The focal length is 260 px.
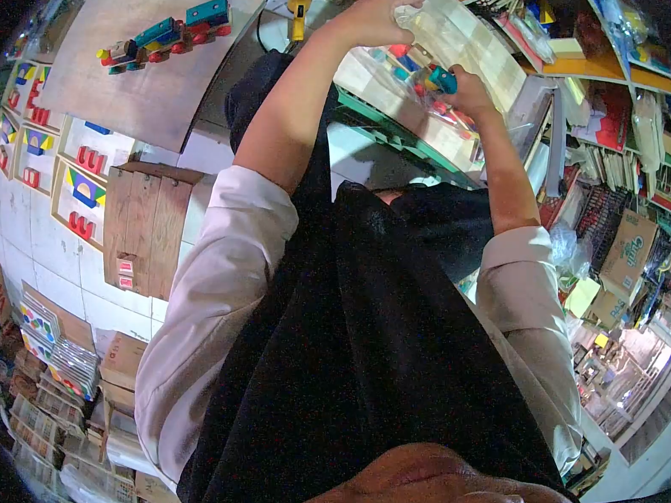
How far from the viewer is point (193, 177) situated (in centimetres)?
61.3

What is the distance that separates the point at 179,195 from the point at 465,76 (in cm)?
69.9

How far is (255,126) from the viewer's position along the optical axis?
244 mm

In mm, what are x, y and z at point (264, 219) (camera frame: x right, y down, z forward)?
(-69, -31, 246)

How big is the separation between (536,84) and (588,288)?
1.297 metres

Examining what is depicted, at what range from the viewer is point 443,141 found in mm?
529

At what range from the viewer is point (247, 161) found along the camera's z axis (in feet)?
0.824

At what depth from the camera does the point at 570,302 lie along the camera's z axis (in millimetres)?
1001

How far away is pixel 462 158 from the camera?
1.826 feet

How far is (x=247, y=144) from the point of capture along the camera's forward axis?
0.815 ft

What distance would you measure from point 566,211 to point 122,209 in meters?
1.572

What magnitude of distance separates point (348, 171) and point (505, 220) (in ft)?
1.945

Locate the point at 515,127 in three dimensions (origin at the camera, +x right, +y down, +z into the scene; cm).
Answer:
(46.5, -33.3, 50.9)

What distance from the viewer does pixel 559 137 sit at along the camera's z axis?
406mm

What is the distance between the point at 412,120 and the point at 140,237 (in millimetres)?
775

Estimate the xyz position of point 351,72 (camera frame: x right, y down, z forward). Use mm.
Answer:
(25, -348, 422)

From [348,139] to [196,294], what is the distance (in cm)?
73.2

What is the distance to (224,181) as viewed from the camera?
252 millimetres
